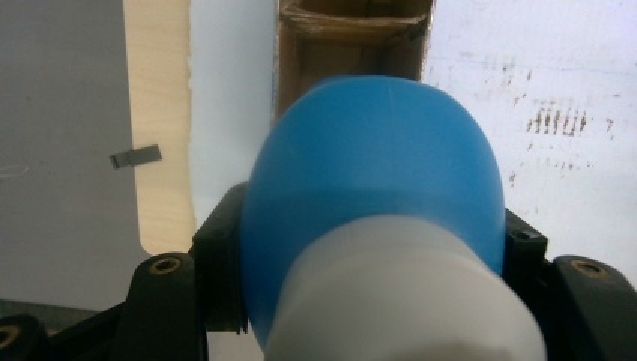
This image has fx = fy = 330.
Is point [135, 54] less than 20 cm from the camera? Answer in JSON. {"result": false}
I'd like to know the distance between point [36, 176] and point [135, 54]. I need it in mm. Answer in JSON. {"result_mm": 1003}
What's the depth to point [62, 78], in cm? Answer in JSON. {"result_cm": 99.0}
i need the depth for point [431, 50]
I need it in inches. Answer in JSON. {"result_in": 14.9}
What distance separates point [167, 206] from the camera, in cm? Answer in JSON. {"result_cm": 45.0}
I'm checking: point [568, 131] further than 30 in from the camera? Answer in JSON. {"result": false}
